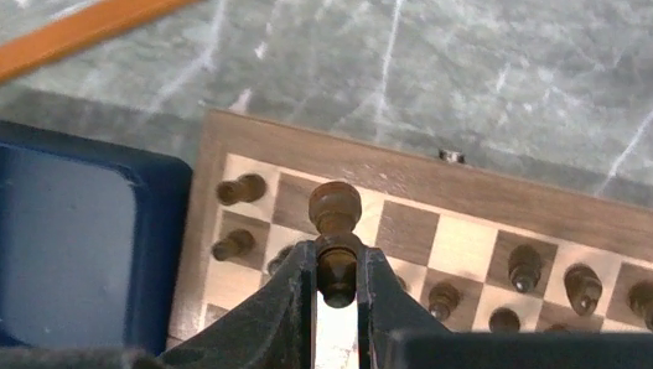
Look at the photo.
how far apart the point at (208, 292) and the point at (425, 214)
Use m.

0.141

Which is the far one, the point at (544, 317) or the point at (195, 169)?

point at (195, 169)

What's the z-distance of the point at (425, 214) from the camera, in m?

0.283

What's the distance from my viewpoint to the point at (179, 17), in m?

0.343

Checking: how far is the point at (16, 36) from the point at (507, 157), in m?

0.337

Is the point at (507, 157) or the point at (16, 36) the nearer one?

point at (507, 157)

